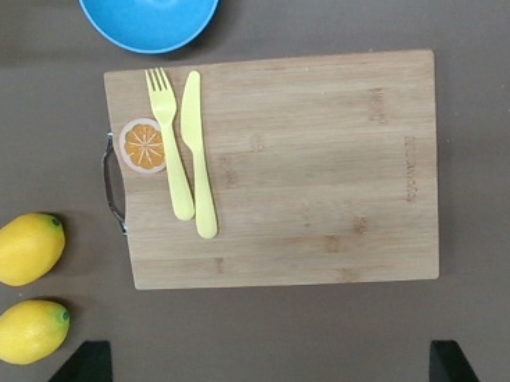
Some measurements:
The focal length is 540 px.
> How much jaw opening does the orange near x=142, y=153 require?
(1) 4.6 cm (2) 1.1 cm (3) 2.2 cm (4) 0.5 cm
1
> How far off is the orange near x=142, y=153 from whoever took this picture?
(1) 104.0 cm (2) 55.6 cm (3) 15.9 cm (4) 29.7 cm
2
